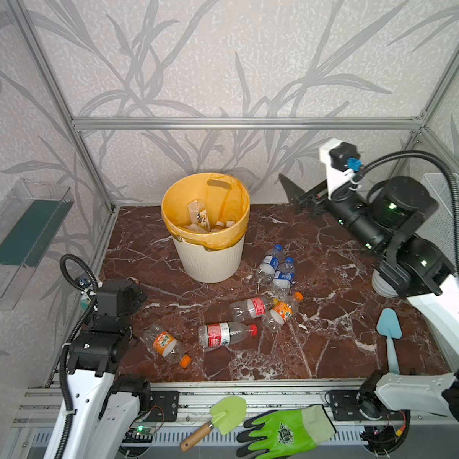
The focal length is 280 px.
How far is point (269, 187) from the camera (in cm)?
121.2
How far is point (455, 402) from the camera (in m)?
0.433
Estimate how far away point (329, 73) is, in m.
0.864
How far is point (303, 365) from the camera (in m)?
0.820
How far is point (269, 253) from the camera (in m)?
1.017
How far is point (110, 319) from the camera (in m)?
0.530
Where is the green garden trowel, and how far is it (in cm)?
(227, 412), 73.2 cm
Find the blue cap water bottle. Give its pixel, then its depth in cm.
(270, 264), 97.4 cm
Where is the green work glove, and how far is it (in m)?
(288, 433), 0.696 m
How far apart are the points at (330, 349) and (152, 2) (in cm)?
108.1
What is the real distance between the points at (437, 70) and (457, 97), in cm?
10.2
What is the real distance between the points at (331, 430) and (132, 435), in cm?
51.0
